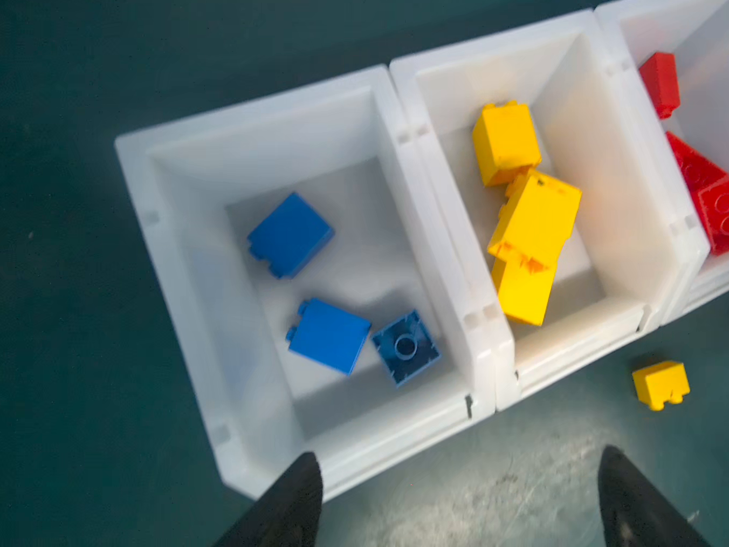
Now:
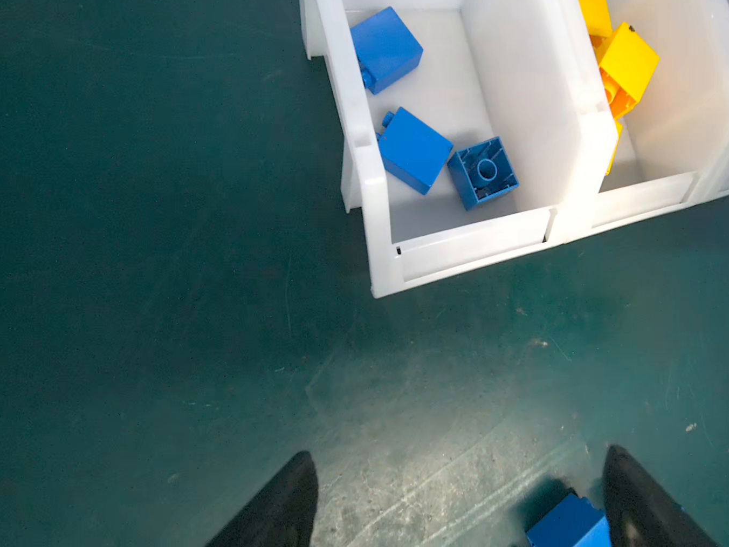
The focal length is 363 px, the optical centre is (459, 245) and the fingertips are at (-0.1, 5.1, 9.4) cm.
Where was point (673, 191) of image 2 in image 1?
[621, 327]
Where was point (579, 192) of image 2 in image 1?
[488, 381]
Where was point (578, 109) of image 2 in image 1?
[464, 324]
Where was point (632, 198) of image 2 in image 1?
[567, 352]
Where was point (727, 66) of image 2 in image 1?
[662, 198]
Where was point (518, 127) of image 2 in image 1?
[433, 298]
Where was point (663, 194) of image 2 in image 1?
[609, 334]
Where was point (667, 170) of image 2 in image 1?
[622, 290]
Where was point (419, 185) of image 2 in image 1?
[340, 370]
